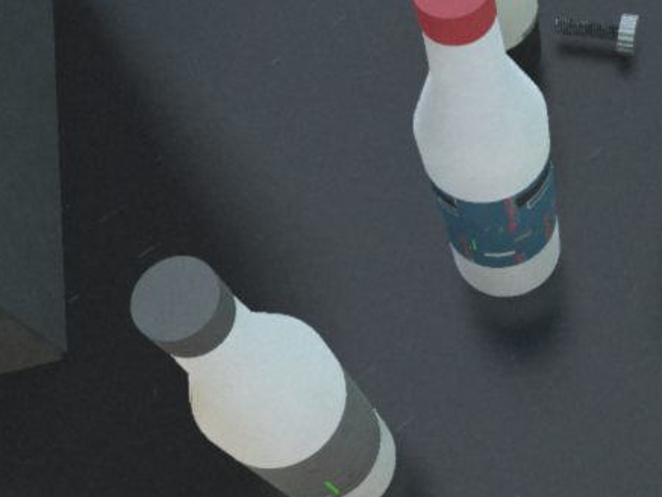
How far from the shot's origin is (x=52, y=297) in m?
0.61

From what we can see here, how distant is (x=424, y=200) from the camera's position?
601mm

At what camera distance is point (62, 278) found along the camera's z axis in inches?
25.05

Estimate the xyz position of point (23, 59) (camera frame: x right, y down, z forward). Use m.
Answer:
(-0.186, -0.115, 0.660)

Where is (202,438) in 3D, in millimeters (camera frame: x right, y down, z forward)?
(-69, 103, 573)

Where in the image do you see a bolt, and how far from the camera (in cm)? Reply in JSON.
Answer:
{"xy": [605, 31], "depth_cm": 60.2}

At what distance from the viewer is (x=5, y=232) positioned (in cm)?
57.9

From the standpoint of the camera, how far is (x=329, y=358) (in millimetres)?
424

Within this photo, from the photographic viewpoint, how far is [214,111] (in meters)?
0.66

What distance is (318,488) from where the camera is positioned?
476mm

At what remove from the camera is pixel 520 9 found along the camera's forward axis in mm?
561

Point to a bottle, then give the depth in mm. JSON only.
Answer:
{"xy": [482, 134], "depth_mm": 425}
